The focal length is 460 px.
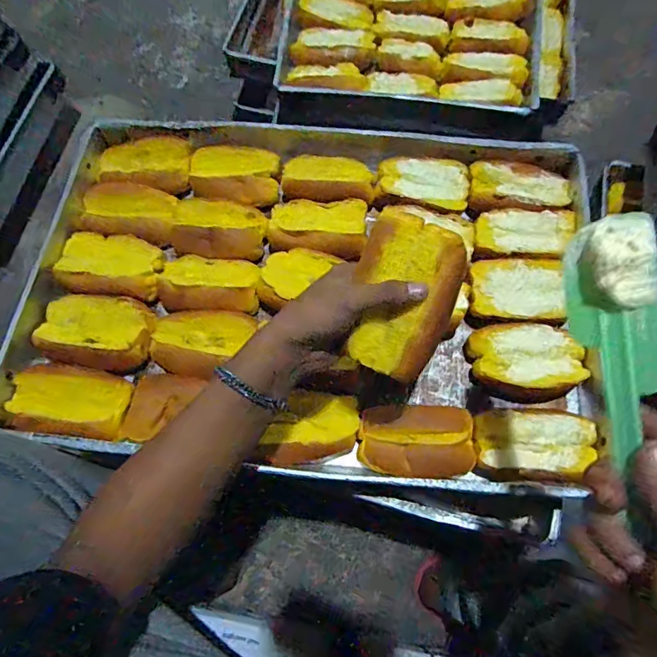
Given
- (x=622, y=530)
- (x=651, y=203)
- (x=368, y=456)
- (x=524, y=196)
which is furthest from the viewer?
(x=651, y=203)

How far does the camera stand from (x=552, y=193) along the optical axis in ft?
1.809

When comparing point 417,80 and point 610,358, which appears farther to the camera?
point 417,80

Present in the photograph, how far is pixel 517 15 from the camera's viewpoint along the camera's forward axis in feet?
2.519

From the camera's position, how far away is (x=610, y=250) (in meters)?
0.237

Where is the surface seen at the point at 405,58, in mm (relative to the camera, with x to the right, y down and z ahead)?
(125, -440, 743)

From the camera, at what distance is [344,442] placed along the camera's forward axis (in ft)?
1.531

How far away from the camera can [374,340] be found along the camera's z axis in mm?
346

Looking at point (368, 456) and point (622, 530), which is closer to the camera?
point (622, 530)

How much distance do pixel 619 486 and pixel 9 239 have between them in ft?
3.574

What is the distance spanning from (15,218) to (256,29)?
0.633 m

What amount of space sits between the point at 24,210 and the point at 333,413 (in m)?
0.886

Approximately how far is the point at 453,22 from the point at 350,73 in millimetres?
215

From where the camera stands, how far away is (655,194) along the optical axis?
2.325 feet

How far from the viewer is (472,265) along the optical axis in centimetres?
52.0

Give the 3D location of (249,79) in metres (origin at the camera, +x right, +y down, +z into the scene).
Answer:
(-0.158, -0.496, 0.906)

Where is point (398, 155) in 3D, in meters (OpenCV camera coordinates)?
(0.088, -0.218, 0.572)

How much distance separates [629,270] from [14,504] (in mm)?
487

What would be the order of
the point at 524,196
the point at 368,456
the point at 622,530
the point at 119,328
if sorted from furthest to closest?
the point at 524,196, the point at 119,328, the point at 368,456, the point at 622,530

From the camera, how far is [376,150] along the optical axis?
1.887ft

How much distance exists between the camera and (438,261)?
0.321m

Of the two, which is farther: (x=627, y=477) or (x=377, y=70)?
(x=377, y=70)

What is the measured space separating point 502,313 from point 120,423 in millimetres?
425
